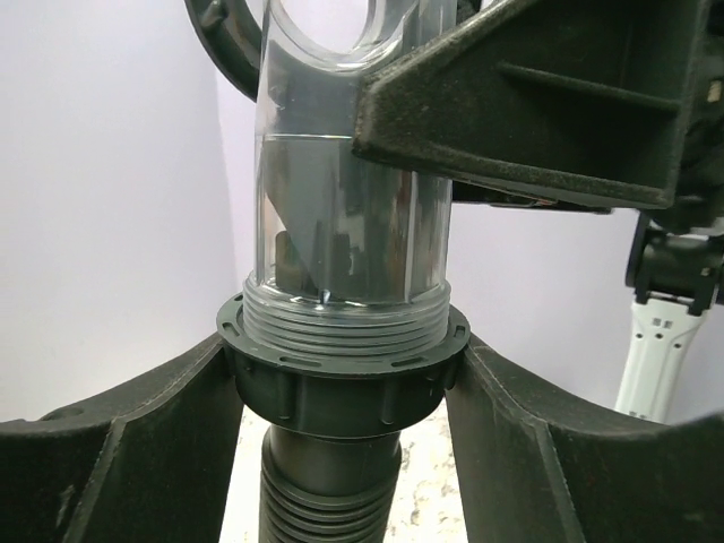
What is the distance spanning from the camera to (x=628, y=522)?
50 mm

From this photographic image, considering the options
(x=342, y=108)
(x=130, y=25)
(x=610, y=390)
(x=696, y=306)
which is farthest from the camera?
(x=610, y=390)

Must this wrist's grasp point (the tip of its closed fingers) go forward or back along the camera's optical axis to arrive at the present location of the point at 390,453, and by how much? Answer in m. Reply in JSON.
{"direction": "back", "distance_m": 0.028}

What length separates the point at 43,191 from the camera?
63.1 centimetres

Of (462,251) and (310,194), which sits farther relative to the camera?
(462,251)

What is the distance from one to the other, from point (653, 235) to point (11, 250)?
31.57 inches

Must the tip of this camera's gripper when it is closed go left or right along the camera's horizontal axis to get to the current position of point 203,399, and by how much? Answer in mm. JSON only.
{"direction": "left", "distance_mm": 32}

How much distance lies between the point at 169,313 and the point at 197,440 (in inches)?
33.74

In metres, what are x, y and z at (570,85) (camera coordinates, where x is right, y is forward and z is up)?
(0.048, 0.102, 0.044)

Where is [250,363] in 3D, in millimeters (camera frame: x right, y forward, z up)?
(-27, 105, -21)

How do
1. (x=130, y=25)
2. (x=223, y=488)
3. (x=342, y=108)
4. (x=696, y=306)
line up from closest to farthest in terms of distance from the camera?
(x=342, y=108) → (x=223, y=488) → (x=696, y=306) → (x=130, y=25)

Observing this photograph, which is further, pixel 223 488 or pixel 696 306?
pixel 696 306

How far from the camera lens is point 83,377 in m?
0.728

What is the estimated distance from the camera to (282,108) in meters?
0.097

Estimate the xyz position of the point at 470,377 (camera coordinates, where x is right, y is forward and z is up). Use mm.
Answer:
(25, 107, -24)

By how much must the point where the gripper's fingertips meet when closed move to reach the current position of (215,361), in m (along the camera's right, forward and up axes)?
(-0.032, -0.037, -0.003)

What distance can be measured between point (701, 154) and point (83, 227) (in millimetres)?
778

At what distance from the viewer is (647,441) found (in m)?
0.042

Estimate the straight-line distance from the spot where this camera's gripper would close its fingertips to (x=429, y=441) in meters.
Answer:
0.660

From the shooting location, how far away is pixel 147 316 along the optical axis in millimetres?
831

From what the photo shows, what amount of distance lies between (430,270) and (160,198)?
0.826 m

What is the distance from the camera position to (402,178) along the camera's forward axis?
99 mm

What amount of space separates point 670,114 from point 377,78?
0.247 feet

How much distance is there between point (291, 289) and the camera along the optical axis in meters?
0.103

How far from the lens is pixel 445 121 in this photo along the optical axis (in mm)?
91

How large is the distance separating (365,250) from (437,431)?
28.94 inches

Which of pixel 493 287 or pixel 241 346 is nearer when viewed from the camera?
pixel 241 346
